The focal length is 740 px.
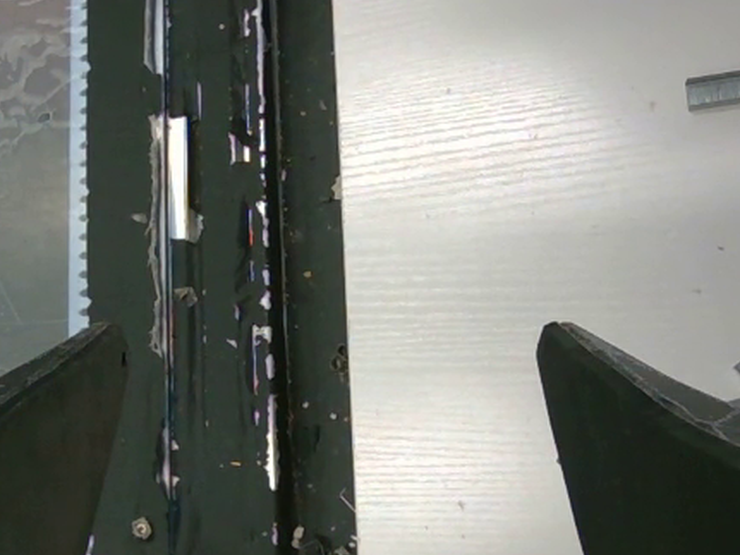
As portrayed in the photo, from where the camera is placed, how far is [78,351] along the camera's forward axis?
121mm

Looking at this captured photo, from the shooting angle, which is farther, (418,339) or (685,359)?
(418,339)

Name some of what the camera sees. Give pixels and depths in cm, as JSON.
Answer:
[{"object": "black base rail", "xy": [205, 182], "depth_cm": 40.1}, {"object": "loose staple strip", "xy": [732, 91], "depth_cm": 32.8}]

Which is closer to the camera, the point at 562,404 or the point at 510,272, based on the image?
the point at 562,404

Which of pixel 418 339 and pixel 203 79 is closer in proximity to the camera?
pixel 418 339

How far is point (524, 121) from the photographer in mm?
354

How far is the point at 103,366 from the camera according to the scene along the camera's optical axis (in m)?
0.132

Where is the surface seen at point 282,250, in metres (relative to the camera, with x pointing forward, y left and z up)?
(0.392, 0.047, 0.015)

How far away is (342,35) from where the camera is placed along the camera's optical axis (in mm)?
387

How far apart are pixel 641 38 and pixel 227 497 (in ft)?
0.982

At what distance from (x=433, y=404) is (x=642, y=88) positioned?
174mm

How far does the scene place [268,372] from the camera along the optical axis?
1.247 ft

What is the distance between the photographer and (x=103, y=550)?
0.396 m

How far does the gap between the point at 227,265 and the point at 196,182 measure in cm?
5.0

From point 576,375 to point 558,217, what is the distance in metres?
0.227

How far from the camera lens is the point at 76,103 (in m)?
0.429

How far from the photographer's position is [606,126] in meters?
0.342

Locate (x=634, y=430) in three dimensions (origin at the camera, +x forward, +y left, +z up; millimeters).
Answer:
(104, -36, -21)
